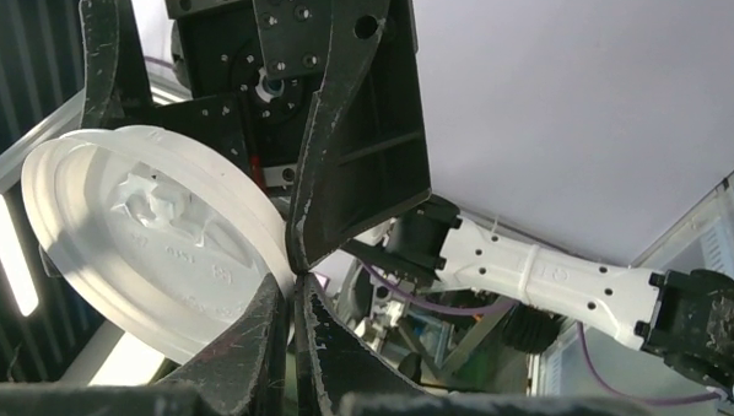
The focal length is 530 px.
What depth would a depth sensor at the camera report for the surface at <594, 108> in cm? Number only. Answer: 72
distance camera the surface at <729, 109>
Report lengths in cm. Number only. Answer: 68
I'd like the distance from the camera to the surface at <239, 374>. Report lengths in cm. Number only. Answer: 8
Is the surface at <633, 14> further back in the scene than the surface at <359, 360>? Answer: Yes.
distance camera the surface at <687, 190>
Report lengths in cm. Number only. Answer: 77
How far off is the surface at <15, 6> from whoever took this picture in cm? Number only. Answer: 271
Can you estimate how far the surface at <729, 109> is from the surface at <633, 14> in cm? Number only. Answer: 17
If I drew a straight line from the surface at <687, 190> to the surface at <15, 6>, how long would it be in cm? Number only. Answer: 326
